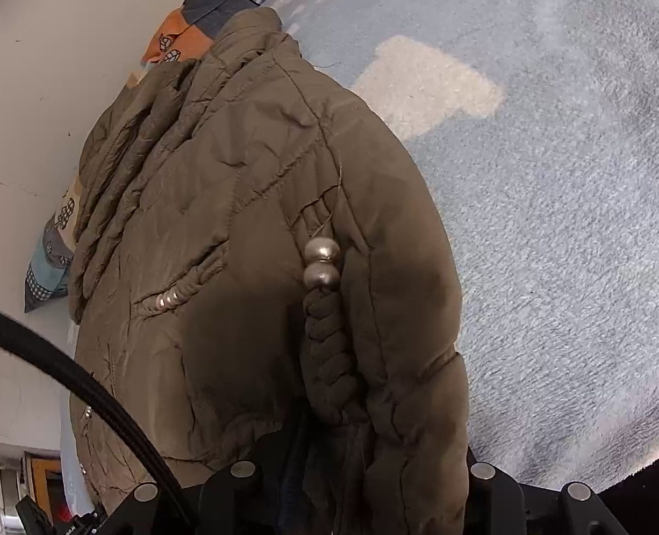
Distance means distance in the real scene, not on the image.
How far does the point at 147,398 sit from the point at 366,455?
0.142 m

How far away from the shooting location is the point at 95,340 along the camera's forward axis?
291mm

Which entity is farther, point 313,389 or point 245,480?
point 313,389

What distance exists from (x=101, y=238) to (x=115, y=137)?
126 mm

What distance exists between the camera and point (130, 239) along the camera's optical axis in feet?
0.934

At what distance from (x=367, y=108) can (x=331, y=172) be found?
0.036 meters

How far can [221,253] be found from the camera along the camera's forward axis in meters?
0.145

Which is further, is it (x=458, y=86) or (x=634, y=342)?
(x=458, y=86)

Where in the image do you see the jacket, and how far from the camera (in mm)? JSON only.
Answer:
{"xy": [234, 218], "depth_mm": 145}

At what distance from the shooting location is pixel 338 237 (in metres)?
0.101

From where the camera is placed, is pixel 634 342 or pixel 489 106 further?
pixel 489 106

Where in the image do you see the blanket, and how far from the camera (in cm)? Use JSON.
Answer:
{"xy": [604, 218], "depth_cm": 8.1}

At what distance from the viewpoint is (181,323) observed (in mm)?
159

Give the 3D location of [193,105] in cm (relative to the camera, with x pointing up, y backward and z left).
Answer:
(15.3, -26.1, 12.6)

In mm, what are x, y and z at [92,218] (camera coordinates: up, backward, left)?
(73, -329, 293)

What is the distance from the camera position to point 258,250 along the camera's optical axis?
0.417ft

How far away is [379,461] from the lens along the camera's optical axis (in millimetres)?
75

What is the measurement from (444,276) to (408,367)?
0.079 feet

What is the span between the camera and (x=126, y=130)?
293 mm

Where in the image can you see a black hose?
(67, 370)
